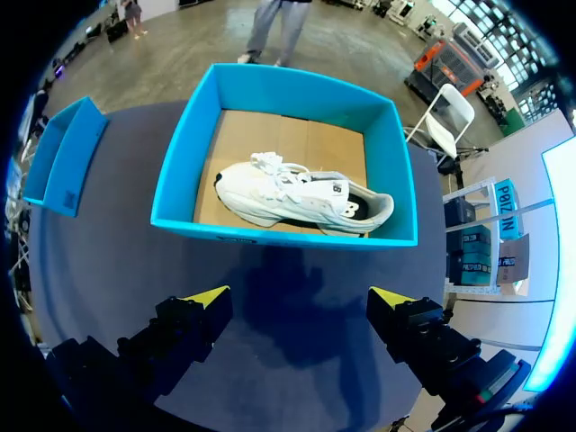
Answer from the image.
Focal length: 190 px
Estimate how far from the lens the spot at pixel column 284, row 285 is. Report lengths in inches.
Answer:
approximately 13.2 in
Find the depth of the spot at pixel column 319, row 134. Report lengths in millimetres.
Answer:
approximately 404 mm
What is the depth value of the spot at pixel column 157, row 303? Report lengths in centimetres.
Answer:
approximately 26.6 cm
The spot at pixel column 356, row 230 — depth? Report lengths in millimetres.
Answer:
approximately 295 mm
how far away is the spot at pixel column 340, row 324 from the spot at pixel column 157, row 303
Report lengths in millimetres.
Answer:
approximately 375 mm
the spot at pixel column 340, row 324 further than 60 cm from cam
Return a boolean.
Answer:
false
